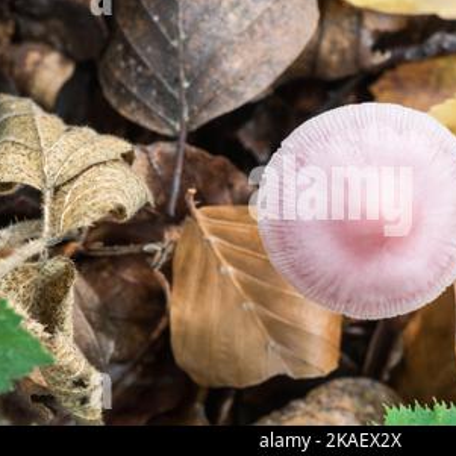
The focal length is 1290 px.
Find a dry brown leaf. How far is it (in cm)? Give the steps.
Pixel: (243, 308)
Edges: (184, 229), (296, 377)
Size in the image = sqrt((296 - 184)**2 + (377 - 229)**2) = 186 px
Actual size ~ 4.2 cm
Depth = focal length * actual size / size in the image = 1290 * 4.2 / 186 = 29.1 cm
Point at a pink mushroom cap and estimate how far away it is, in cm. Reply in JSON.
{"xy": [364, 240], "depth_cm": 25.6}
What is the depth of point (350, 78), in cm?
31.8
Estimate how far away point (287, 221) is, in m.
0.26
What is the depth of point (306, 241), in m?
0.26
